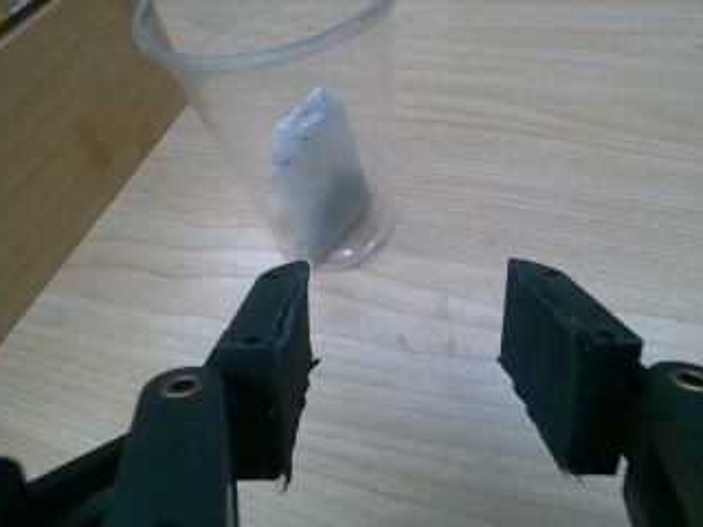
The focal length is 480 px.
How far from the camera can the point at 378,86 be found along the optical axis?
128mm

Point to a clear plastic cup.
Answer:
[282, 121]

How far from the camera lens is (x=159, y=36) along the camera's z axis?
0.13 m

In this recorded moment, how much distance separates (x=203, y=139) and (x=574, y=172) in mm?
176

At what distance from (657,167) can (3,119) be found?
0.25 m

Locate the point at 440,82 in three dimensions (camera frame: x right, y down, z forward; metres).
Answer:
(0.046, -0.093, 0.242)

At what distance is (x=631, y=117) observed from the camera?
0.21 metres

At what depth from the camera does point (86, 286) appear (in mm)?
198

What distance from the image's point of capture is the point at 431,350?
0.16m

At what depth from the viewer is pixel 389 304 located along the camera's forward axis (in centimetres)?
17.2

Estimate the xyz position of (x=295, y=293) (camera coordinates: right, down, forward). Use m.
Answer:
(-0.010, 0.006, 0.090)

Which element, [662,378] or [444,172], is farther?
[444,172]

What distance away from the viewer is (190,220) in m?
0.21

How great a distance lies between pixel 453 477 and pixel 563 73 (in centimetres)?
19.8

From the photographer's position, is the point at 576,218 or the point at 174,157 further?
the point at 174,157

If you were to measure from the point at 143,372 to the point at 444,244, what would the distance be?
0.391ft

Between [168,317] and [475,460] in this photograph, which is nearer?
[475,460]

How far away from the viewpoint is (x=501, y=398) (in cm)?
14.7
